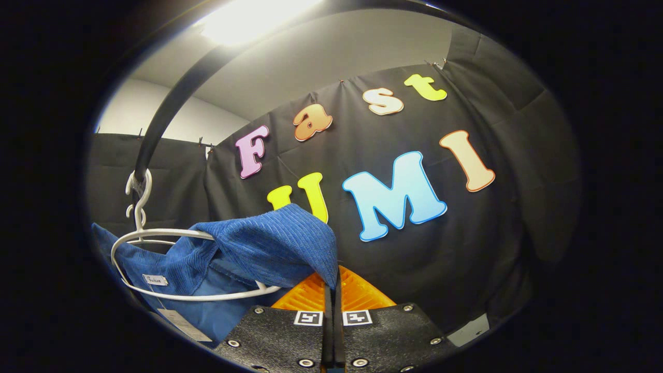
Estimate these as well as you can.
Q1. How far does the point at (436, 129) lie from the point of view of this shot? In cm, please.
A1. 62.2cm, roughly.

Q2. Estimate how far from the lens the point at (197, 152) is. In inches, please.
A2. It's roughly 40.2in from the lens.

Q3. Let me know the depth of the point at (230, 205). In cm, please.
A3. The point at (230, 205) sits about 91.2cm away.

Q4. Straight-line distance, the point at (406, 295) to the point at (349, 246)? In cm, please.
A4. Around 37.6cm, point to point.

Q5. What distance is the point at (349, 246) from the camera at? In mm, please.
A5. Roughly 672mm from the viewpoint.

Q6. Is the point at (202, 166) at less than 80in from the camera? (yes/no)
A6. Yes

